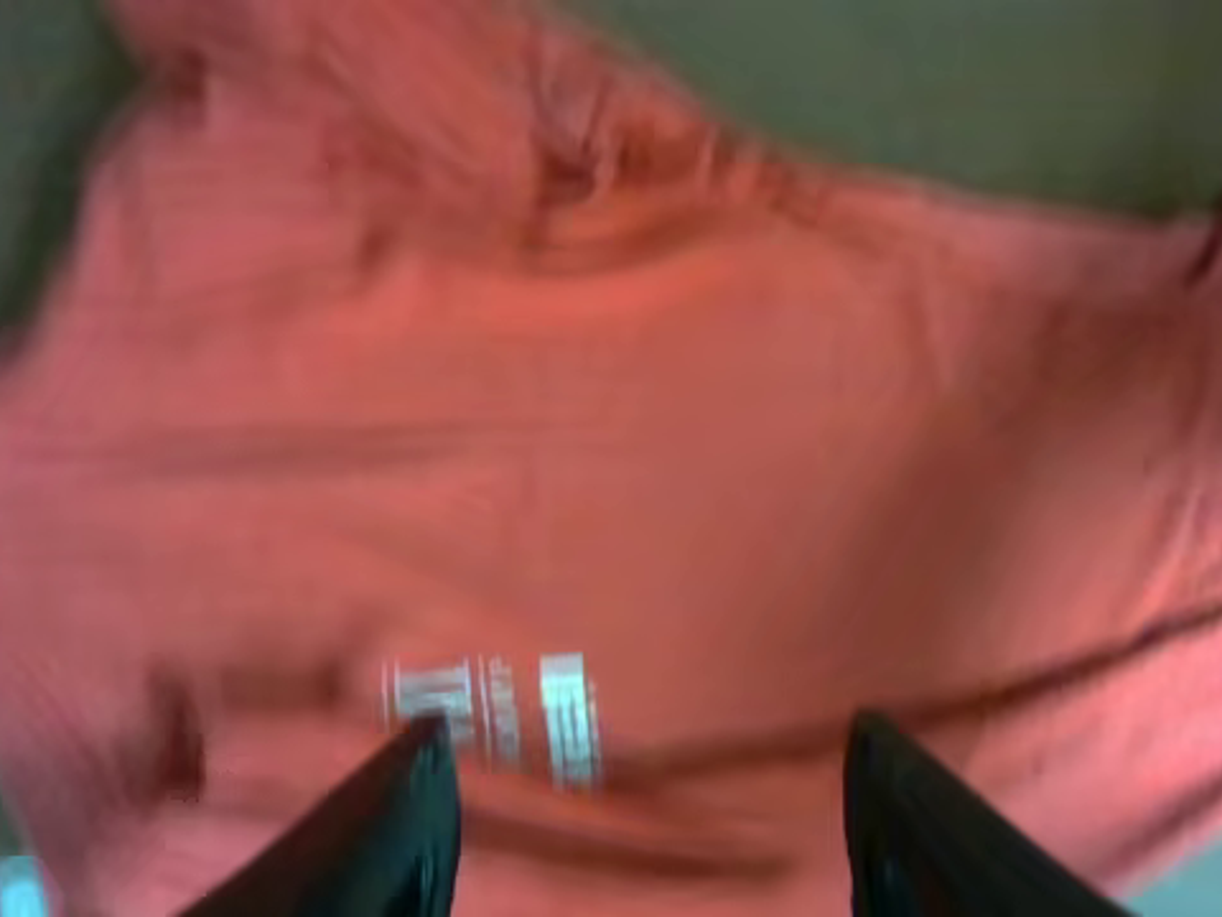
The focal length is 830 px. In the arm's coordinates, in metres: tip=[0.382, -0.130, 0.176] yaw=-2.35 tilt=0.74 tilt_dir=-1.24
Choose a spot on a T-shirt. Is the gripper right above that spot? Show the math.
T-shirt: pixel (543, 419)
Going straight down, the gripper lands at: (433, 665)
Error right in the image ≈ 0.034 m
Error up in the image ≈ 0.084 m
Image right, in the arm's axes = (cos(yaw), sin(yaw)) = (cos(-2.35), sin(-2.35)) = (-0.703, -0.711)
Image up, in the arm's axes = (-sin(yaw), cos(yaw)) = (0.711, -0.703)
Move = error right * image right + error up * image up = 0.034 * (-0.703, -0.711) + 0.084 * (0.711, -0.703) = (0.036, -0.083) m
Target = tip + move = (0.382, -0.130) + (0.036, -0.083) = (0.418, -0.213) m
Distance to move = sqrt(0.036^2 + (-0.083)^2) = 0.090 m
Lined up (within 0.02 m)? 0.090 >= 0.02, so no
